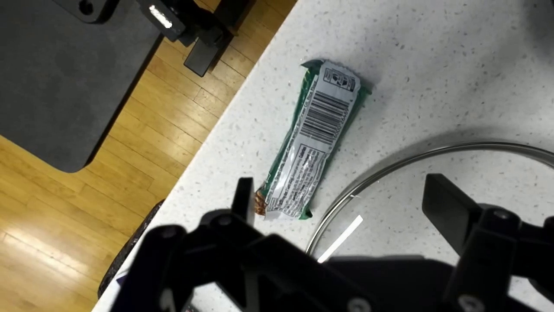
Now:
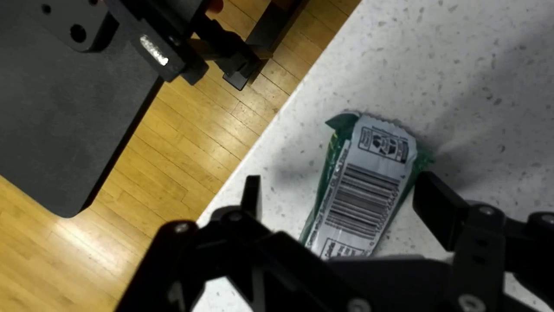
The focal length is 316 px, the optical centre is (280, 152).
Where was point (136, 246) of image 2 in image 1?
[102, 240]
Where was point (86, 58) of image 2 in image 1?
[90, 29]
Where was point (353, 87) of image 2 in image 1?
[309, 40]
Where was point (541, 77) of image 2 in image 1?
[426, 29]
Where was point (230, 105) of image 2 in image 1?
[191, 91]
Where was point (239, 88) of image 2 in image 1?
[201, 75]
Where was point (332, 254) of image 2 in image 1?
[304, 156]
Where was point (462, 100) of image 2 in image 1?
[380, 47]
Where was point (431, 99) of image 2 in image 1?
[361, 47]
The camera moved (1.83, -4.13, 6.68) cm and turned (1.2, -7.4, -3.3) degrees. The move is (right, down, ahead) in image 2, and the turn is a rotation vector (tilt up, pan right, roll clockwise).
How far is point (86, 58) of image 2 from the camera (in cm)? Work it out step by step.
Same point in image 1: (90, 29)
Lens distortion: small
With the camera's turn undone = (90, 29) rotated by (-1.2, 7.4, 3.3) degrees = (150, 35)
Disparity in x = 150 - 86 = 64 px
Pixels from centre = 150 - 280 = -130 px
Depth = (focal length * move right - pixels from centre * move ahead) / disparity = (316 * 1.83 - (-130) * 6.68) / 64 = (578.28 - (-868.4)) / 64 = 1446.68 / 64 = 22.6 cm
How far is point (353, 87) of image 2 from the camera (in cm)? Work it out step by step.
Same point in image 1: (309, 40)
Lens distortion: small
With the camera's turn undone = (309, 40) rotated by (-1.2, 7.4, 3.3) degrees = (357, 48)
Disparity in y = 48 - 87 = -39 px
Pixels from centre = 48 - 152 = -104 px
Depth = (focal length * move down - pixels from centre * move ahead) / disparity = (316 * (-4.13) - (-104) * 6.68) / (-39) = (-1305.08 - (-694.72)) / (-39) = -610.36 / (-39) = 15.7 cm
